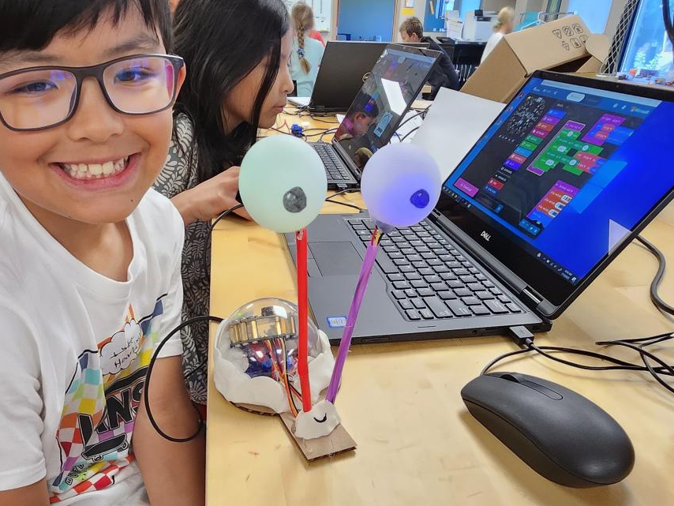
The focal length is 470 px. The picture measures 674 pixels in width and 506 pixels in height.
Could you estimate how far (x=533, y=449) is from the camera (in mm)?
422

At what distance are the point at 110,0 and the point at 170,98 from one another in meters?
0.10

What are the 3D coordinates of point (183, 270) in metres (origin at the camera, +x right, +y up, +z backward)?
(-0.34, -0.04, -1.02)

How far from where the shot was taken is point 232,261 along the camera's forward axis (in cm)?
74

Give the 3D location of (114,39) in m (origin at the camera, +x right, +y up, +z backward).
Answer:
(-0.22, 0.21, -0.44)

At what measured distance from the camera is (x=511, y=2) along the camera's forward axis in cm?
698

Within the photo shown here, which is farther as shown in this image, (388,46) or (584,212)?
(388,46)

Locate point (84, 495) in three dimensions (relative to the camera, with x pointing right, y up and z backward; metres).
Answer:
(-0.32, -0.31, -0.57)

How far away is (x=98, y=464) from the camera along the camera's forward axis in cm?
60

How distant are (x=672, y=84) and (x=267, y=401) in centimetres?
157

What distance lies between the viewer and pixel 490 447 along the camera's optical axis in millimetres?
452

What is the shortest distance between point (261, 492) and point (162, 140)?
0.37 meters

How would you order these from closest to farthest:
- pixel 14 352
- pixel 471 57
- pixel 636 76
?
pixel 14 352 < pixel 636 76 < pixel 471 57

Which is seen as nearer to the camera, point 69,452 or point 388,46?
point 69,452

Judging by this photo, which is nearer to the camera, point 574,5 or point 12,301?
point 12,301

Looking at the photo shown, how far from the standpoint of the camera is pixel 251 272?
70cm

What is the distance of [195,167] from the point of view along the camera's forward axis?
1003 millimetres

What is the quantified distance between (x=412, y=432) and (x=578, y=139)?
48cm

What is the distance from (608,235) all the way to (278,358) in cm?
41

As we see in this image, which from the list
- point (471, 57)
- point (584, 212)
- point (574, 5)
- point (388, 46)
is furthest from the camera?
point (574, 5)

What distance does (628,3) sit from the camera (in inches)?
48.7

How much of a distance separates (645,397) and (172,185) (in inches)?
32.4

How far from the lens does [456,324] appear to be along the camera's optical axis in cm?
59
